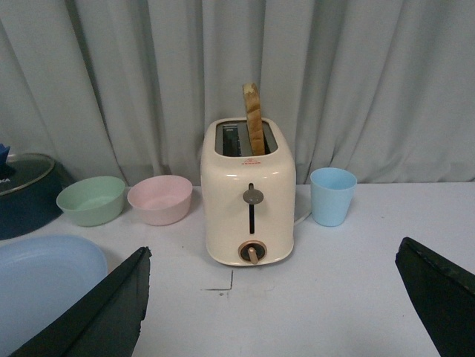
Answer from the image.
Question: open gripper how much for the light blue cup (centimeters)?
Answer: 6.5

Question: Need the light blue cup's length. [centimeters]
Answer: 10.3

